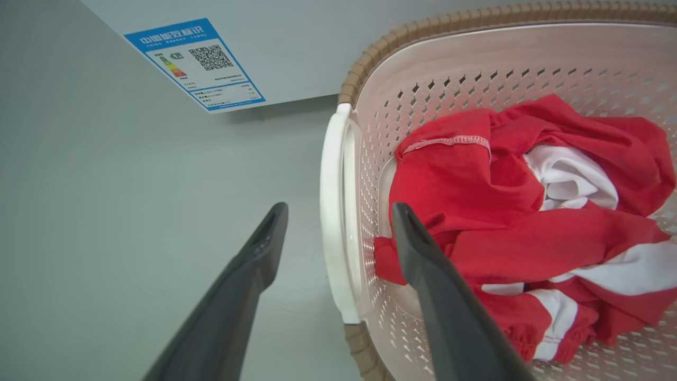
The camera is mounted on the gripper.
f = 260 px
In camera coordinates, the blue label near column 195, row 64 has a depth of 23.3 cm.
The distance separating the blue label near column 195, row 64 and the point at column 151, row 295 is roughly 26.2 cm.
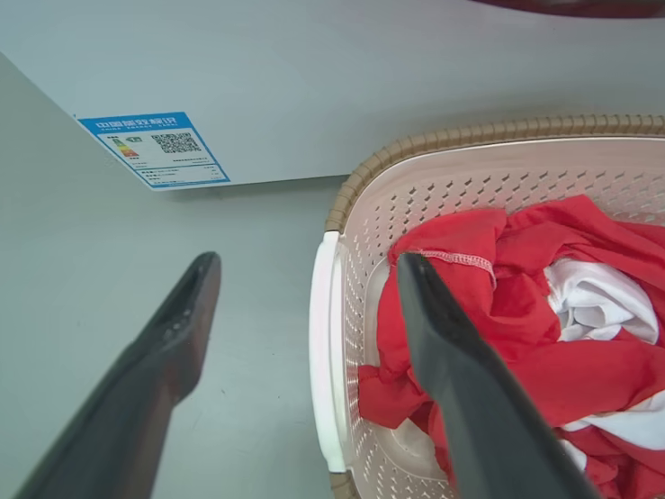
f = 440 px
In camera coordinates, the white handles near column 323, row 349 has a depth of 21.9 cm.
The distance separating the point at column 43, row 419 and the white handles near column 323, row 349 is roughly 30.1 cm.
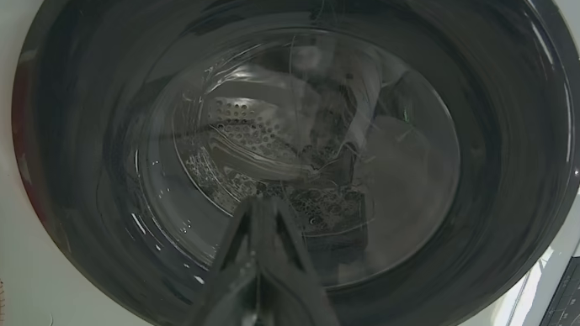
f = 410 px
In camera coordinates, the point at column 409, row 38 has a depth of 31.3 cm.
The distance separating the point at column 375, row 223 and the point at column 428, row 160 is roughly 9.2 cm.
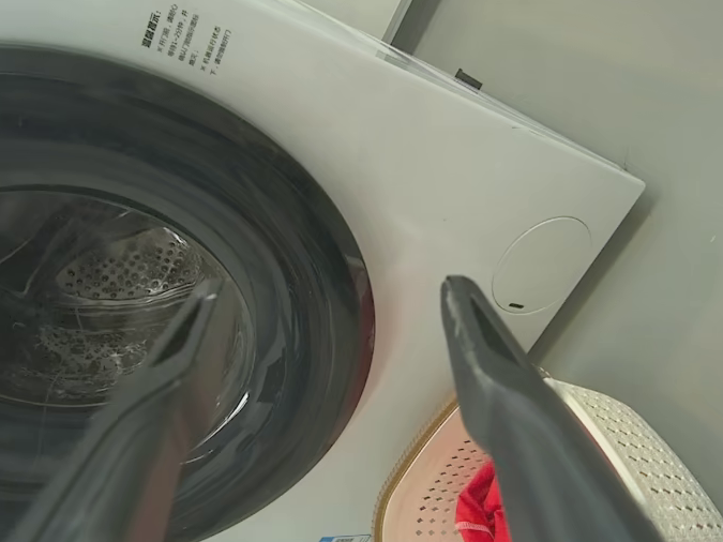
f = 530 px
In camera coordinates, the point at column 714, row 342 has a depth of 44.8 cm.
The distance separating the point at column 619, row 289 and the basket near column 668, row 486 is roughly 22.1 cm.
